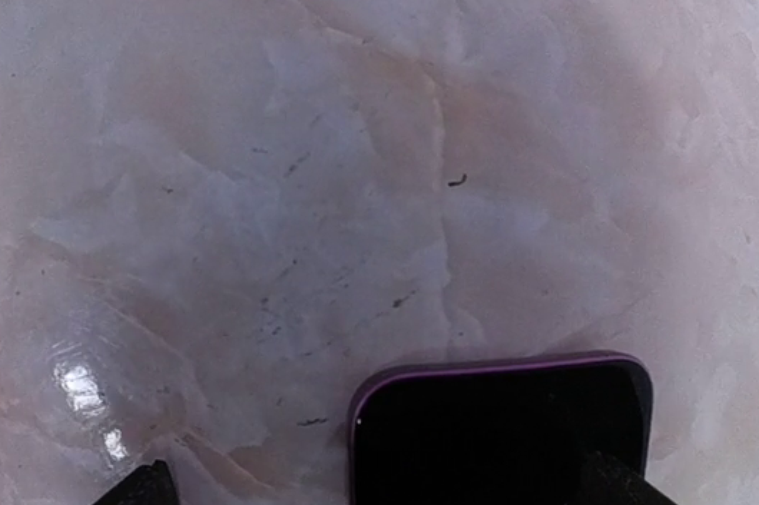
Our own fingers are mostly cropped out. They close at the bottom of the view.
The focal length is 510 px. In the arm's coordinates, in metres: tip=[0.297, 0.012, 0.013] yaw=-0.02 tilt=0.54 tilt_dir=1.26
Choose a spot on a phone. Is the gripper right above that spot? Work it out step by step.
Phone: pixel (497, 461)
Spot straight below the gripper: (375, 495)
Error right in the image: about 0.026 m
Error up in the image: about 0.005 m
Image right, in the arm's axes = (cos(yaw), sin(yaw)) = (cos(-0.02), sin(-0.02)) = (1.000, -0.020)
Image up, in the arm's axes = (-sin(yaw), cos(yaw)) = (0.020, 1.000)
Move = error right * image right + error up * image up = 0.026 * (1.000, -0.020) + 0.005 * (0.020, 1.000) = (0.026, 0.004) m
Target = tip + move = (0.297, 0.012) + (0.026, 0.004) = (0.323, 0.016) m
Length of the move = sqrt(0.026^2 + 0.004^2) = 0.026 m
Lined up (within 0.02 m)? 0.026 >= 0.02, so no
